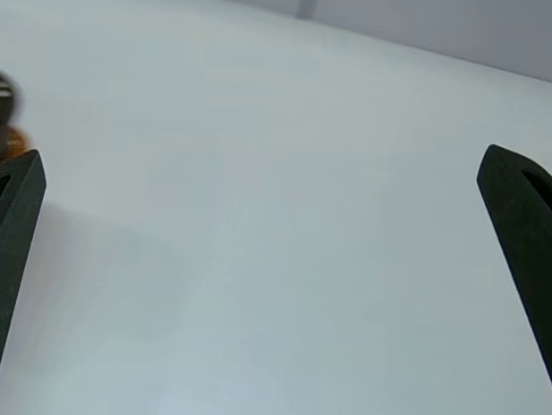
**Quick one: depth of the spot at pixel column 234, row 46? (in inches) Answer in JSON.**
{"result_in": 23.5}

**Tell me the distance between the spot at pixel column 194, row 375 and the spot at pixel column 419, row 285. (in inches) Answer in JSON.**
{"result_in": 7.6}

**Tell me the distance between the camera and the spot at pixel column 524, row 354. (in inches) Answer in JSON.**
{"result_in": 18.0}

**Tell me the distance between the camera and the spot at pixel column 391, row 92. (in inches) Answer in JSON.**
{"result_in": 23.3}

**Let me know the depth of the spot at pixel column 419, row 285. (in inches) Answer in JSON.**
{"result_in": 18.7}

